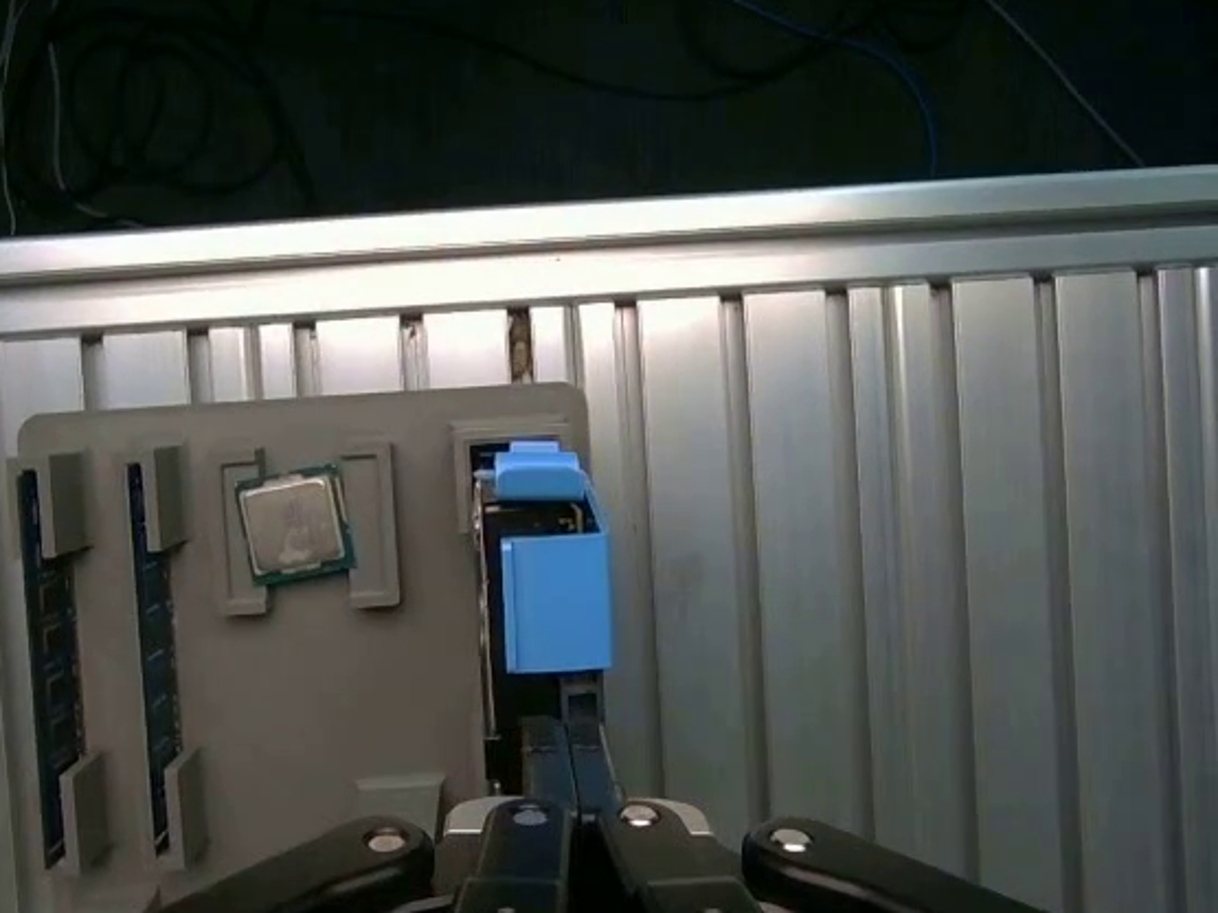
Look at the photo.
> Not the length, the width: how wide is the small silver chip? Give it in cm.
3.5 cm.
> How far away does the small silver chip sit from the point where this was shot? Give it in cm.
30.4 cm.
